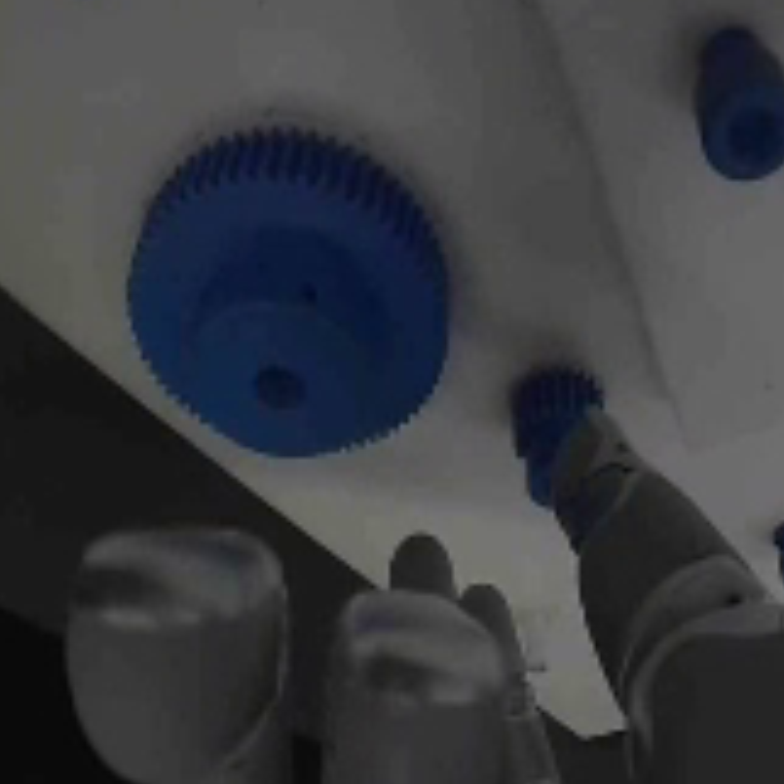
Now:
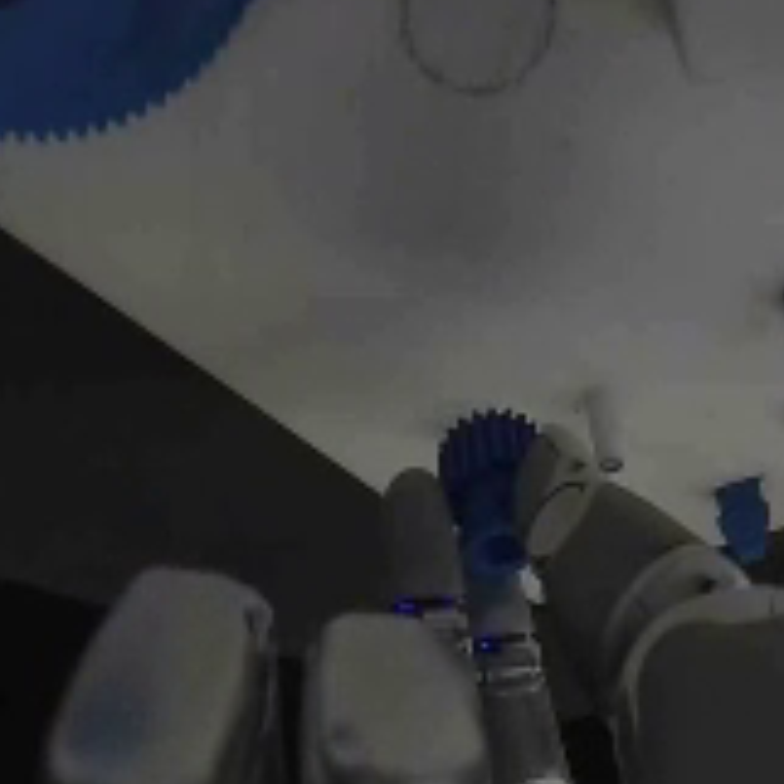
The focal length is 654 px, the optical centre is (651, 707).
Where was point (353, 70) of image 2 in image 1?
[474, 421]
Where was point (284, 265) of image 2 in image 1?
[420, 517]
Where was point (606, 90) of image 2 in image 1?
[635, 432]
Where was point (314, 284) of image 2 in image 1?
[438, 529]
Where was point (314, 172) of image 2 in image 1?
[445, 470]
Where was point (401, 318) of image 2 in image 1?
[496, 551]
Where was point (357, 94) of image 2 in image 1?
[476, 433]
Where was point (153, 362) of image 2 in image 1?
[318, 560]
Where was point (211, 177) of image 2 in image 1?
[378, 467]
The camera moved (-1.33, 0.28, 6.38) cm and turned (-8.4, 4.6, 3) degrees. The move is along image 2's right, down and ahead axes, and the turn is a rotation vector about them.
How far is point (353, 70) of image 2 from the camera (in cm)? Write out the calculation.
Same point in image 1: (474, 421)
Lens distortion: too large to triangulate
Depth by eye ~ 7.7 cm
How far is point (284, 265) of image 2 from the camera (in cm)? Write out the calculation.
Same point in image 1: (420, 517)
Lens distortion: too large to triangulate
Depth by eye ~ 10.6 cm
